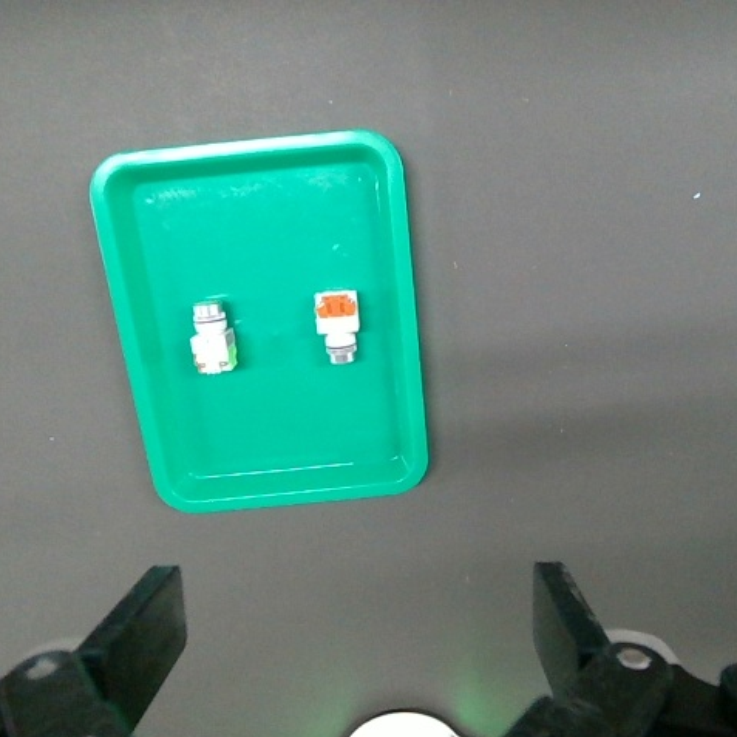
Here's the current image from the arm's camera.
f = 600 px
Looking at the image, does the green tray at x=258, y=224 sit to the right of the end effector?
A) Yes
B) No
B) No
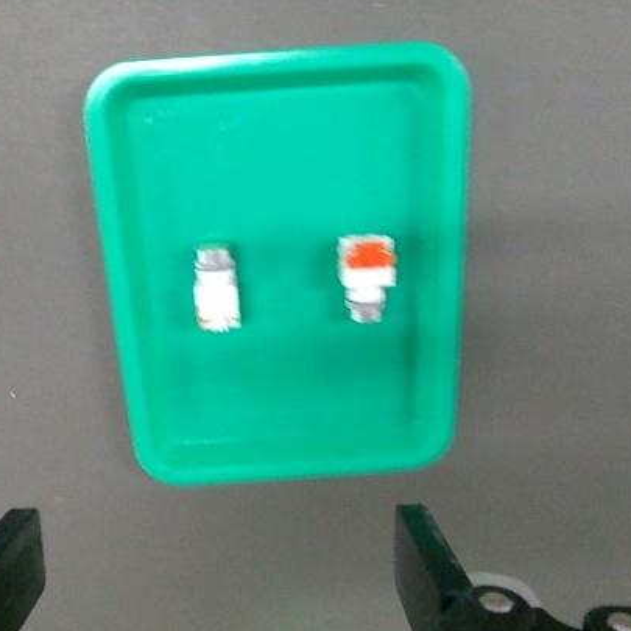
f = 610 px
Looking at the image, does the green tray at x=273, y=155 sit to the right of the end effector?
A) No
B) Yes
B) Yes
